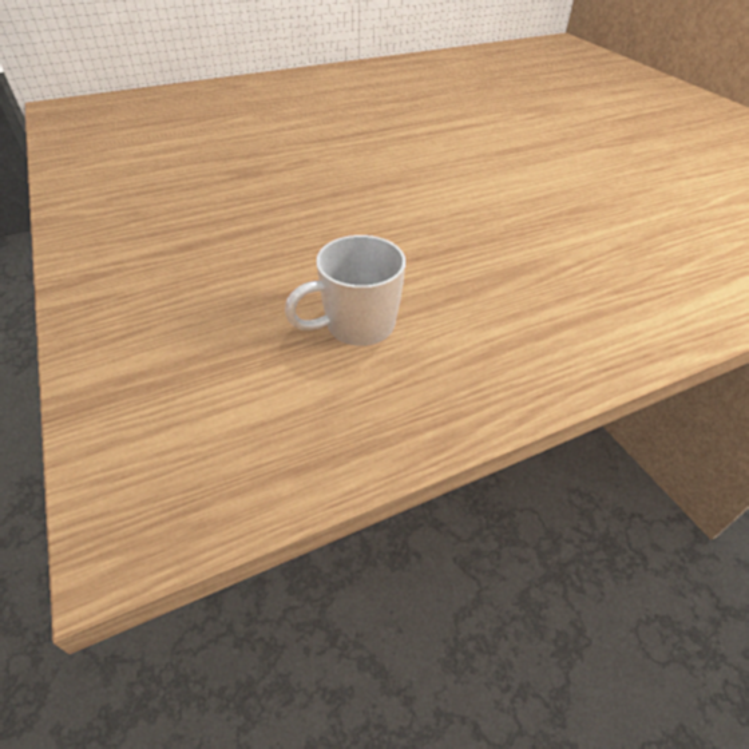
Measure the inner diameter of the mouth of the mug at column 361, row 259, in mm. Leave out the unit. 80
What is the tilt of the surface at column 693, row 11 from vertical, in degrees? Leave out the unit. 0
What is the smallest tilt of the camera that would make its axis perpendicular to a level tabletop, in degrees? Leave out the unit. 43
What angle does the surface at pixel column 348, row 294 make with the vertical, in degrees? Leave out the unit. 2
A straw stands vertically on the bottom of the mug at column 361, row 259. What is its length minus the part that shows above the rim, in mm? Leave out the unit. 75
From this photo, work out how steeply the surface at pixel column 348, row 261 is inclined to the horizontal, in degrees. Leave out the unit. 86
